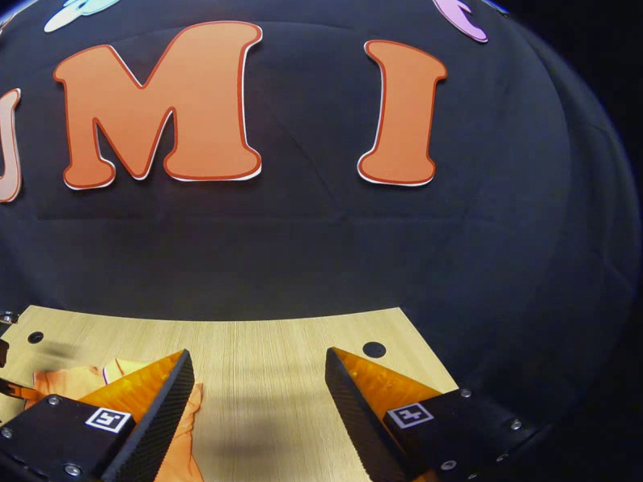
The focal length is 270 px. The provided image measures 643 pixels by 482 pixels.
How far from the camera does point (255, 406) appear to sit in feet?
1.164

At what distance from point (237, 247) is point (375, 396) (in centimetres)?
39.9

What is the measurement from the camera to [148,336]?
452 millimetres

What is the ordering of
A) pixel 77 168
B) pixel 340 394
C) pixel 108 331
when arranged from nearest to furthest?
pixel 340 394 → pixel 77 168 → pixel 108 331

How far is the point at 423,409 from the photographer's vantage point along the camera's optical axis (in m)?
0.073

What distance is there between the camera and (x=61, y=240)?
33.3 cm

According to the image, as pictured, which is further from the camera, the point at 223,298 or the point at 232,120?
the point at 223,298

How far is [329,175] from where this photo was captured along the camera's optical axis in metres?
0.407

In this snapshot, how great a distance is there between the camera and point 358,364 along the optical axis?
126 mm

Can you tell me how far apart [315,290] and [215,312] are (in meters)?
0.233

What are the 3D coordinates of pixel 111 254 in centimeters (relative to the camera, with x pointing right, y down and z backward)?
(-41.1, 2.9, -38.8)

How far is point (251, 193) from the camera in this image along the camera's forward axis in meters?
0.396

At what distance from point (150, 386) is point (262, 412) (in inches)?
14.46

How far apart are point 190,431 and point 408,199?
0.594 m

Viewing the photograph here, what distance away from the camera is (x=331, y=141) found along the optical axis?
376 mm

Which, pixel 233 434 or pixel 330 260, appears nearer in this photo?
pixel 233 434

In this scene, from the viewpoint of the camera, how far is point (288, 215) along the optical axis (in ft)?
1.416

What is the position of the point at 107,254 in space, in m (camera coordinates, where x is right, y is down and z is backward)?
(-0.419, 0.029, -0.385)

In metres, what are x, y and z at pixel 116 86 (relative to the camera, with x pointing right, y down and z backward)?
(-0.290, -0.284, -0.234)

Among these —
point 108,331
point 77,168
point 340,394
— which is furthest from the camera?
point 108,331

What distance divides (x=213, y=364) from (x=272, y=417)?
0.181 metres

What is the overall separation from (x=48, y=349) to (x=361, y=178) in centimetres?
80.1
